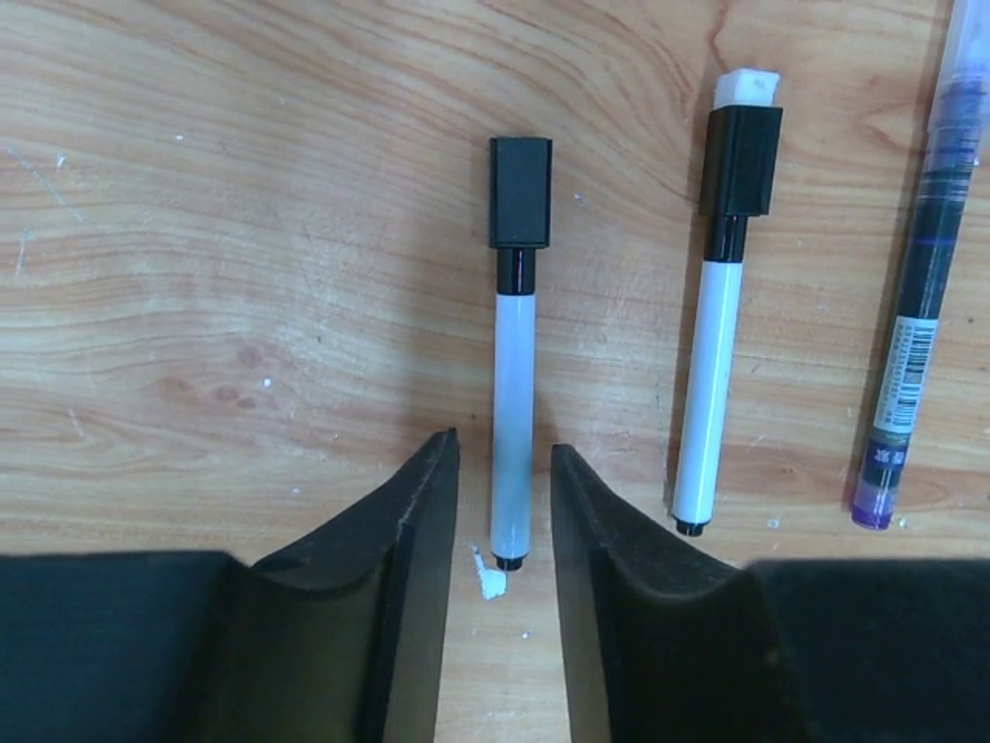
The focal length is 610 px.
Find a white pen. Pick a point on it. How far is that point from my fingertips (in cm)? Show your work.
Where the fingertips would meet: at (501, 452), depth ~ 14.9 cm
White pen: at (520, 158), depth ~ 12.5 cm
Ahead = object depth - fingertip depth = 12.5 - 14.9 = -2.4 cm
Right of the fingertips ~ 0.4 cm
Down from the fingertips ~ -6.4 cm
Distance = sqrt(ahead**2 + right**2 + down**2) = sqrt((-2.4)**2 + 0.4**2 + (-6.4)**2) = 6.8 cm
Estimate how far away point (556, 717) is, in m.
0.178
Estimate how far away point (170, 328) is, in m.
0.139
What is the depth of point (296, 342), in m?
0.143
